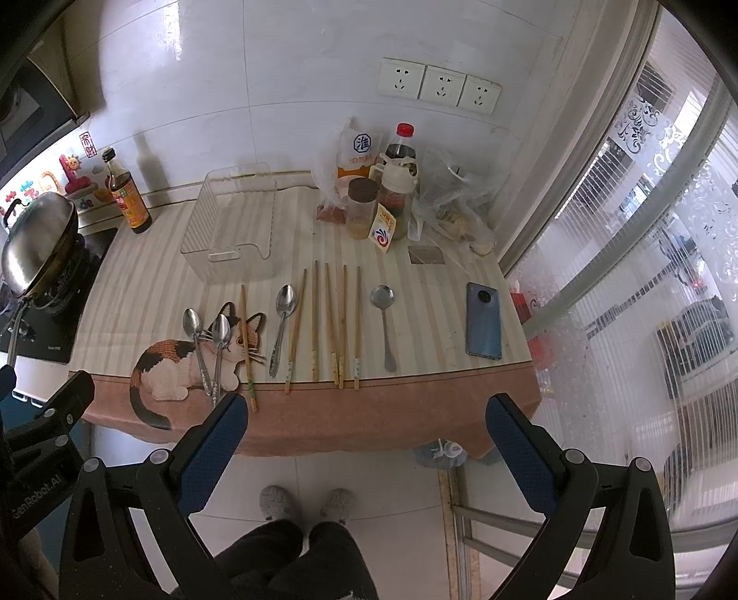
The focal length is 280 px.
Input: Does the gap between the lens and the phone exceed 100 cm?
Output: No
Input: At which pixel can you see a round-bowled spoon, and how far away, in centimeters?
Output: (384, 323), 49.1 cm
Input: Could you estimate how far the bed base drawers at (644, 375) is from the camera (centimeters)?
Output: Not found
